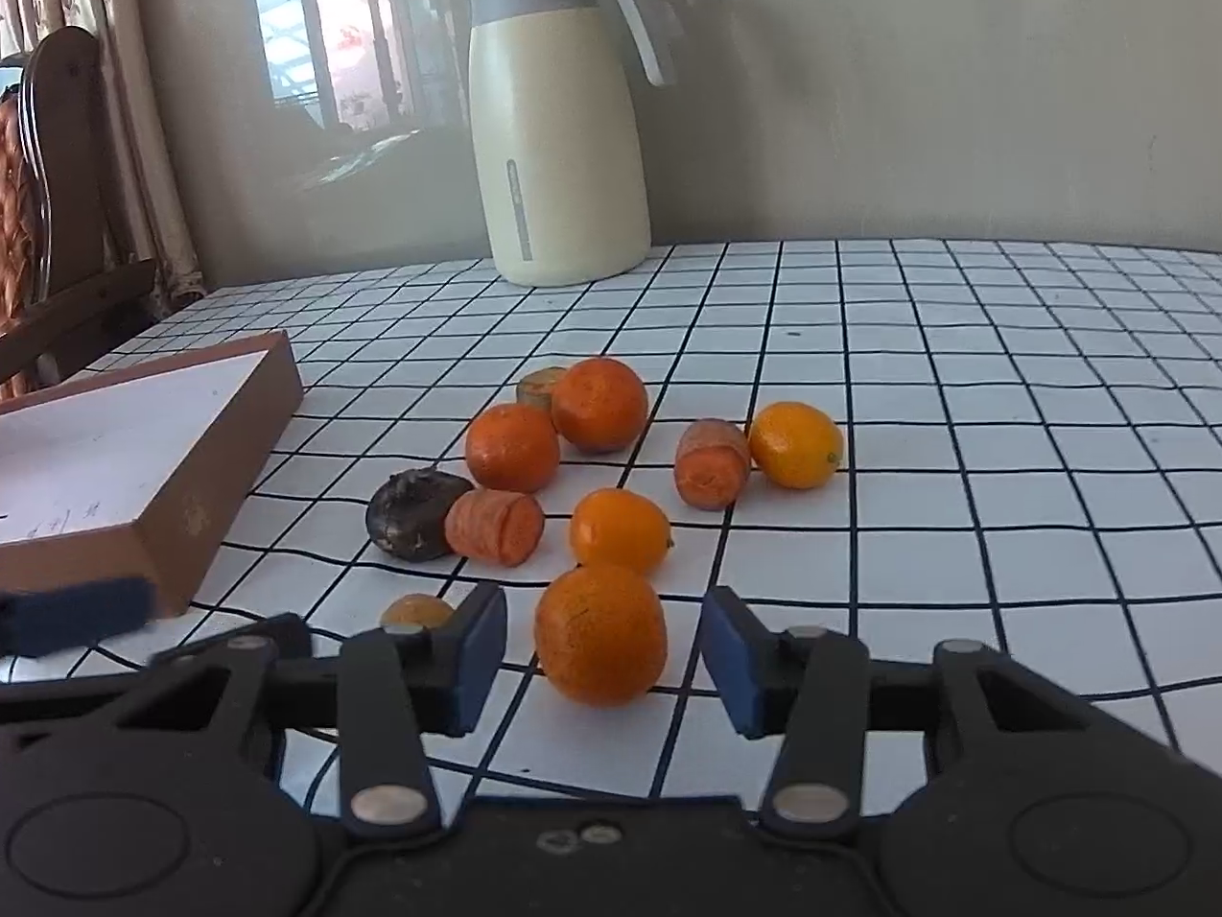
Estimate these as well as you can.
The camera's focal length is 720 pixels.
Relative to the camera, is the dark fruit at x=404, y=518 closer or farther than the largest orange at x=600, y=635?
Farther
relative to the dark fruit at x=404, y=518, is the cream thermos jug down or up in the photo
Up
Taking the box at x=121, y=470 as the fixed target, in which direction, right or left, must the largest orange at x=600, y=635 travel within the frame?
Left
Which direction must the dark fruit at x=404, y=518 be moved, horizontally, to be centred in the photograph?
Right
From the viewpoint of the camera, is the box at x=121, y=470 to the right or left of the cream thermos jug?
Left
